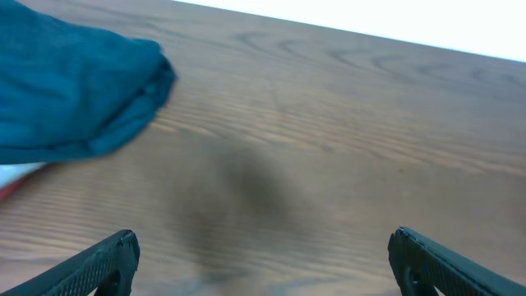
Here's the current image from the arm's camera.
**In this picture, the navy cloth at <86, 78> is left of the gripper or right?**
left

**depth from camera for the navy cloth at <86, 78>**
about 0.298 meters

**Based on the wrist camera, what up or down move of the end effector aligns it with the navy cloth at <86, 78>?**
up 0.012 meters

